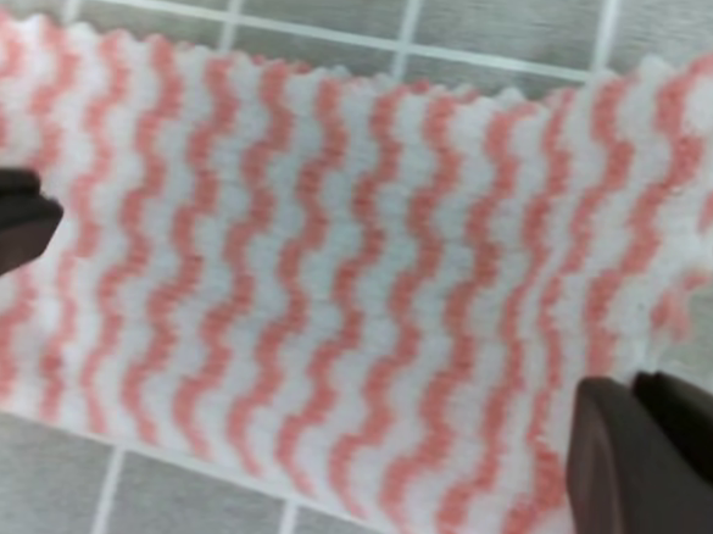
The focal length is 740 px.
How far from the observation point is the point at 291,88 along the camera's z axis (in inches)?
6.96

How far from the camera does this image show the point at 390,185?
0.17m

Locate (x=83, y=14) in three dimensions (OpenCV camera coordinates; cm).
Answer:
(-7.7, -7.2, 21.1)

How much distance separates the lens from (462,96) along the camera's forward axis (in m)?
0.18

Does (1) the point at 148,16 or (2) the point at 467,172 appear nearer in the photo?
(2) the point at 467,172

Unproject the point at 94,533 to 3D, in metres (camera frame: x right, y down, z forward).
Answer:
(-0.069, 0.070, 0.195)

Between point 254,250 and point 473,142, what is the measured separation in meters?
0.06

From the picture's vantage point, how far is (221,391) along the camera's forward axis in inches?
6.60

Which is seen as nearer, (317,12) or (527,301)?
(527,301)

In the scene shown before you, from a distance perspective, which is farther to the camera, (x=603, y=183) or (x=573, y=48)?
(x=573, y=48)

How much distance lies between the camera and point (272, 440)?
0.544 ft

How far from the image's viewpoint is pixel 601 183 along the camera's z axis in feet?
0.52

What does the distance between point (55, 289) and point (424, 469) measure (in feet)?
0.32

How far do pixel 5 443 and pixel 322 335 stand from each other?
0.327 feet

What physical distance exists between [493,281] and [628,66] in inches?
2.70

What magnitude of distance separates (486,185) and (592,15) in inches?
2.36

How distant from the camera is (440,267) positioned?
0.17 meters

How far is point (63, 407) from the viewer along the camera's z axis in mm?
178

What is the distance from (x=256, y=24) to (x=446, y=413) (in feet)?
0.39

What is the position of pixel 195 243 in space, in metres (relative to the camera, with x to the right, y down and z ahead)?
(-0.038, -0.006, 0.176)

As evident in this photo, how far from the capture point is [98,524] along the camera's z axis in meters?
0.20
